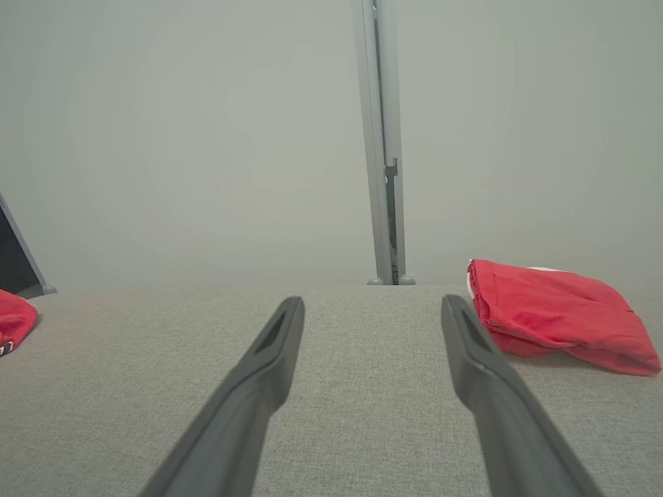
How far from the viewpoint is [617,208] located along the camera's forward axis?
2.015 feet

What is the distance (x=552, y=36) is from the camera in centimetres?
54.5

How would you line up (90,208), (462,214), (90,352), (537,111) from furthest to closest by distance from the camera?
1. (90,208)
2. (462,214)
3. (537,111)
4. (90,352)

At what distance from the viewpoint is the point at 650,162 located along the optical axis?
0.568 meters

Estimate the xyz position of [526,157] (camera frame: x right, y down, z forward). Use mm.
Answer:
(378, -177, 629)

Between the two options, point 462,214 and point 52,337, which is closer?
point 52,337

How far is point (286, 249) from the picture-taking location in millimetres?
826

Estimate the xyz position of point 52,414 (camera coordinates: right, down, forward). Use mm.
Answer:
(-244, 146, 317)

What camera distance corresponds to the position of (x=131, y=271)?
957mm

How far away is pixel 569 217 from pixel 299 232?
1.883 feet

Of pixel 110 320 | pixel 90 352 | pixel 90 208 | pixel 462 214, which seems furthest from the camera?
pixel 90 208

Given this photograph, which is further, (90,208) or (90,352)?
(90,208)

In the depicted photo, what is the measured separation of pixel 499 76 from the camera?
59.3 cm

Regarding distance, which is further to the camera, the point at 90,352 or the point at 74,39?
the point at 74,39

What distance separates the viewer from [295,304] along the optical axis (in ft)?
0.340

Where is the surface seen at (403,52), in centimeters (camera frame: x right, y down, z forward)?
(13.4, -36.5, 62.3)

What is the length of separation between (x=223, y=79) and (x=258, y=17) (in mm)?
136

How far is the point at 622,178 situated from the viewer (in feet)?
1.942

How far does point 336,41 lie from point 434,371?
1.979 feet

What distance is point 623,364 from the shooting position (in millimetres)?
260

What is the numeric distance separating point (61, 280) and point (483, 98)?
3.868 feet

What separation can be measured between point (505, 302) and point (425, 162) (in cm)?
45.1

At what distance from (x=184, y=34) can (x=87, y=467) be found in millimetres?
726
